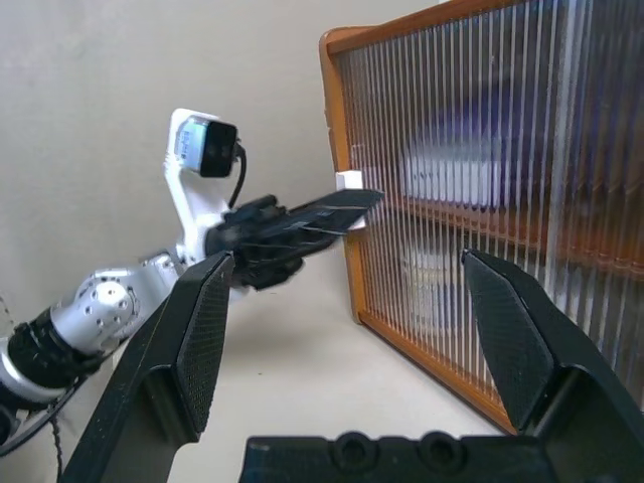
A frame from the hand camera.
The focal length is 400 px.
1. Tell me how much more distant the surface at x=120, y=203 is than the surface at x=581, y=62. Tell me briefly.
The surface at x=120, y=203 sits 0.691 meters further back.
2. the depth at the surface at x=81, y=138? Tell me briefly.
Close to 0.806 meters.
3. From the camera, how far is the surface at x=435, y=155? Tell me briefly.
Estimated at 0.273 meters.
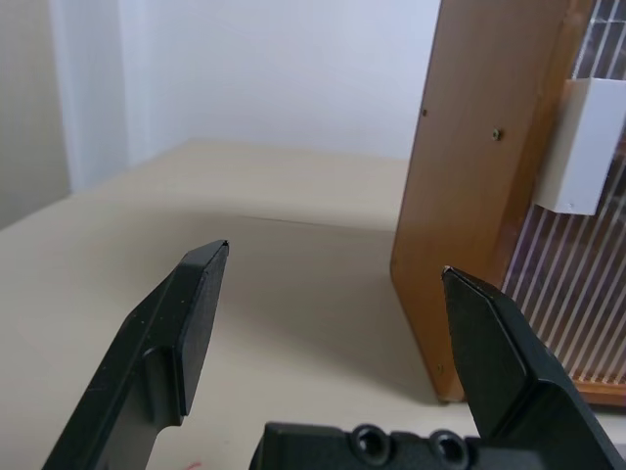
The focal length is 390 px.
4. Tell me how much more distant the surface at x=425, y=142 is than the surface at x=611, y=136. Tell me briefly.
The surface at x=425, y=142 sits 0.124 meters further back.
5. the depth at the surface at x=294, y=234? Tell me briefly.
Close to 0.373 meters.
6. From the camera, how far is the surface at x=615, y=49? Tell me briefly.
Estimated at 0.133 meters.
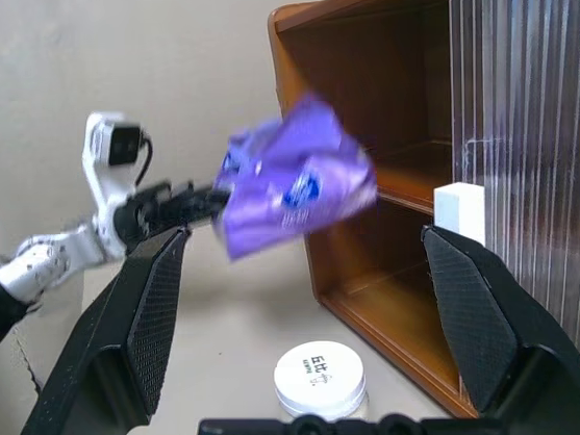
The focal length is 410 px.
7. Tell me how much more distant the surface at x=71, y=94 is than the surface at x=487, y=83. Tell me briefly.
The surface at x=71, y=94 sits 0.652 meters further back.
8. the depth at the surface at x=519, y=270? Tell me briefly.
Close to 0.208 meters.
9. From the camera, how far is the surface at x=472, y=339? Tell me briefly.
Estimated at 0.085 meters.
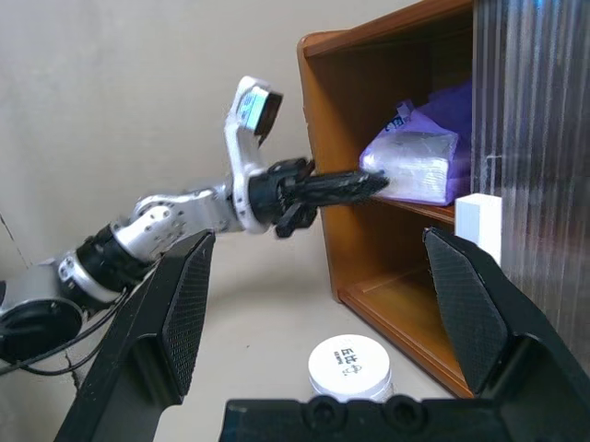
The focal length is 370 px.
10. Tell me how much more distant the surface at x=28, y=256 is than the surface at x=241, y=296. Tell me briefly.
The surface at x=28, y=256 sits 0.367 meters further back.
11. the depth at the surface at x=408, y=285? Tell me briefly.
Close to 0.415 meters.
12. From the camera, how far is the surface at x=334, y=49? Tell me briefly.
Estimated at 0.312 meters.
